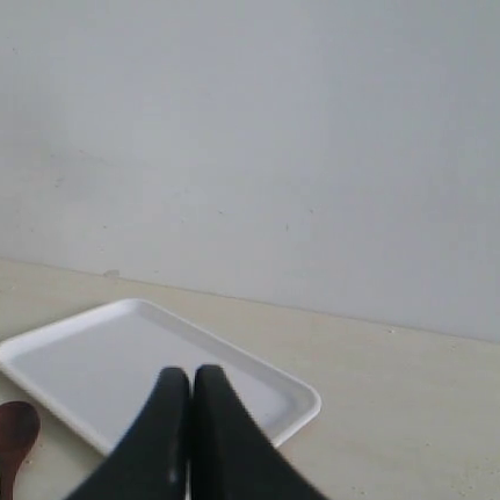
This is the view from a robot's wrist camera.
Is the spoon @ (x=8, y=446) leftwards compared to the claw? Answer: Yes.
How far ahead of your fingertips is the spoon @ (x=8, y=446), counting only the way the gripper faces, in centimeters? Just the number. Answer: 24.2
